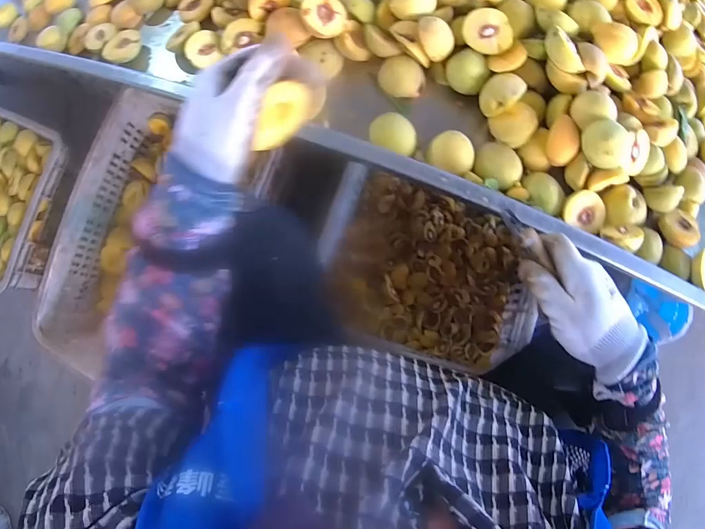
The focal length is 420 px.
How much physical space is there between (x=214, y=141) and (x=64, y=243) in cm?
63.5

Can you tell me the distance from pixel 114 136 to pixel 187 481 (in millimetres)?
736

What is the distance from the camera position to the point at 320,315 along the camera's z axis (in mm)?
509

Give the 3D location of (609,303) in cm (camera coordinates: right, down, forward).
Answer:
(21.4, 3.5, 30.1)

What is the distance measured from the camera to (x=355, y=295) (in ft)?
2.259

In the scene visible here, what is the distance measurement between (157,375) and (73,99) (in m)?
1.241

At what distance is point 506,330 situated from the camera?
0.670 meters

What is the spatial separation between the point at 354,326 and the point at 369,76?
0.372 m

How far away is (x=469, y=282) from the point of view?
0.723m

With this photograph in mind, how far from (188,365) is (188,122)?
0.197 metres

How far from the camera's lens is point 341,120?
0.531 m

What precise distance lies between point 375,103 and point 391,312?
333mm

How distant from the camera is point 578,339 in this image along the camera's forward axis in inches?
12.00

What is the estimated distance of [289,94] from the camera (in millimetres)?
292

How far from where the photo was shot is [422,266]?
0.725m

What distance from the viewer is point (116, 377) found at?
30.1cm

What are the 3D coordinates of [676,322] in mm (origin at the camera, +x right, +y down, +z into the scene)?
(587, 115, 586)

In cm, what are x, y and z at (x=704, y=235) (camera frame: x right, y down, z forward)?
(57.6, -3.8, 50.3)
